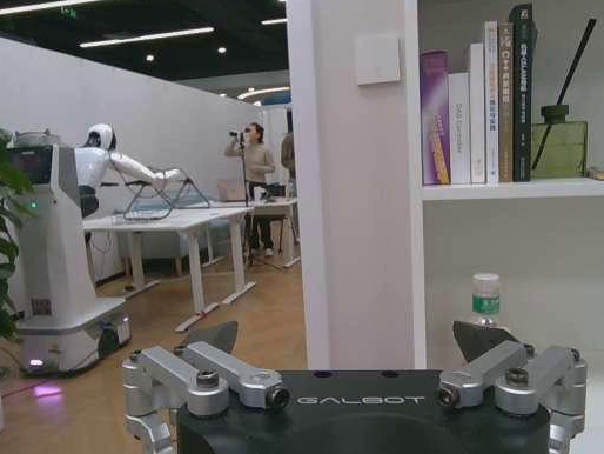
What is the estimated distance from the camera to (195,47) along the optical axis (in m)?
6.280

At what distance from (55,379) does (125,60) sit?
520.7 cm

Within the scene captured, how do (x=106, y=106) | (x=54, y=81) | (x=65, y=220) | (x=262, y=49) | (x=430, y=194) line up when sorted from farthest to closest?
(x=262, y=49) > (x=106, y=106) > (x=54, y=81) > (x=65, y=220) > (x=430, y=194)

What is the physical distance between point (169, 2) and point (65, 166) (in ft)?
15.147

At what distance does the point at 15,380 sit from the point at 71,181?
1144mm

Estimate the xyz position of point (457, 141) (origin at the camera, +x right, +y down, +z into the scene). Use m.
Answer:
(0.244, -0.134, 0.712)

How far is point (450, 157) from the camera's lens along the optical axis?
0.719 m

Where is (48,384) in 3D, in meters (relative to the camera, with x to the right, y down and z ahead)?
(-1.370, 0.850, 2.567)

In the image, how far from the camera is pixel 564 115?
724 mm

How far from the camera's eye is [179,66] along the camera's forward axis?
6.413m

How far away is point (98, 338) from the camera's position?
8.960 feet

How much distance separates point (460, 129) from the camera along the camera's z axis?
2.324 ft

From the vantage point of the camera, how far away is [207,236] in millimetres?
5057

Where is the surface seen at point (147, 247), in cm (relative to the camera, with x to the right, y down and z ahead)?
(-156.4, 20.5, 477.3)

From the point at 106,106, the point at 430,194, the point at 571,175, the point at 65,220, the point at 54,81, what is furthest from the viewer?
the point at 106,106

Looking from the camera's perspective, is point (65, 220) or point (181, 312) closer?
point (65, 220)

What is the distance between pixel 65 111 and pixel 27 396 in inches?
102.66

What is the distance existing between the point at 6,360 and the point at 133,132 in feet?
8.621

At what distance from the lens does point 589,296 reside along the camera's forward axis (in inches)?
34.04

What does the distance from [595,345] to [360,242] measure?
501 millimetres

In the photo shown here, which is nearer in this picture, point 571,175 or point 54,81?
point 571,175

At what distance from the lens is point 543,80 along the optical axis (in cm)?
82.7

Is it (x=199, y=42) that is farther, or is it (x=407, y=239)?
(x=199, y=42)
